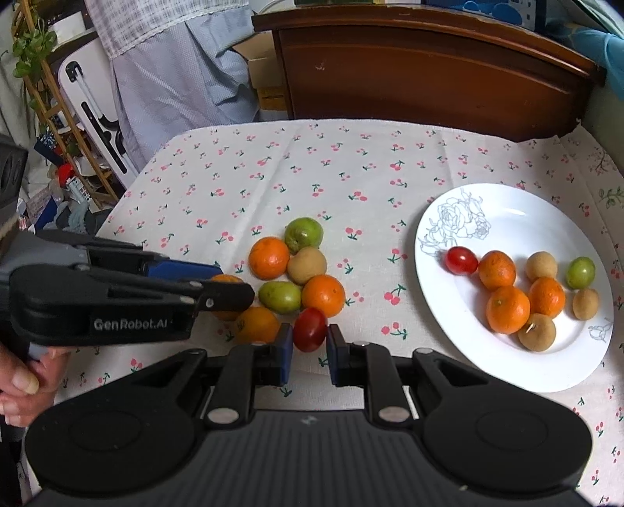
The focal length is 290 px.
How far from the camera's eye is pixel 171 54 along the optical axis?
444 mm

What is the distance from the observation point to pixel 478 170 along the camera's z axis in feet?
0.918

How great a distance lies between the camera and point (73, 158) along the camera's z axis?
2.551 feet

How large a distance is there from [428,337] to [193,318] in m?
0.150

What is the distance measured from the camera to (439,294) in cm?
18.8

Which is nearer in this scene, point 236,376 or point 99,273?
point 236,376

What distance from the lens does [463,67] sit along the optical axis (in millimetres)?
270

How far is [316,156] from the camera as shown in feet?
1.049

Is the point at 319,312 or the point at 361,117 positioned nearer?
the point at 319,312

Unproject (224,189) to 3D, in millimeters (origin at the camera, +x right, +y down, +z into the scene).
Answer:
(-95, -81, 310)

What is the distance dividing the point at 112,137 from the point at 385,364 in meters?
0.942

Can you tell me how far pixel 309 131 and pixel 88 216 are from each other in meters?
0.702

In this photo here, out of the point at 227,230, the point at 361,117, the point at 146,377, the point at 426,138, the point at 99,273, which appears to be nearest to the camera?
the point at 146,377

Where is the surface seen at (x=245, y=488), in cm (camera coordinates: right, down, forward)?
(-1.0, 3.7, 3.6)

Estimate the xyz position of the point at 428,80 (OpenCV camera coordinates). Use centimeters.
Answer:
(16.1, -24.4, 30.9)

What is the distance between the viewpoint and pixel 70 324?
0.261 feet

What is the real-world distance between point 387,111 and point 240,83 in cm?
36.1

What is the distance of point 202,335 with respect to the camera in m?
0.207

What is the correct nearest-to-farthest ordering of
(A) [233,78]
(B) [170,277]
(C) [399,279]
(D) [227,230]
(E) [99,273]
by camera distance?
1. (E) [99,273]
2. (B) [170,277]
3. (C) [399,279]
4. (D) [227,230]
5. (A) [233,78]

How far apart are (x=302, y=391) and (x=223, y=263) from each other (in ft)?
0.427

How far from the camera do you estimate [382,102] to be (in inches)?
14.50

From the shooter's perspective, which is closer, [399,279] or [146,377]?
[146,377]

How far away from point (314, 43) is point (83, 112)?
686 mm
